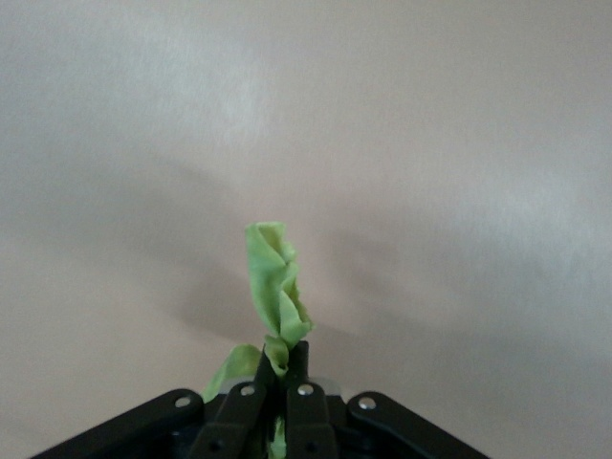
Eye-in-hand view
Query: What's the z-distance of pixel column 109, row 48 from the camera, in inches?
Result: Pixel column 109, row 48 sits about 9.3 inches away.
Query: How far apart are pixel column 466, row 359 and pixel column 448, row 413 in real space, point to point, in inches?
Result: Estimated: 1.8 inches.
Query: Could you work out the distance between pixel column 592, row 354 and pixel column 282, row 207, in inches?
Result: Best guess: 9.6 inches.
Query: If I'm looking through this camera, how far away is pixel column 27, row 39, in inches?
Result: Looks like 9.4 inches.
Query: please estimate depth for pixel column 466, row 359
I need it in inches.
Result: About 10.5 inches.
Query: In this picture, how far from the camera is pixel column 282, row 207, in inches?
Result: About 9.9 inches from the camera.
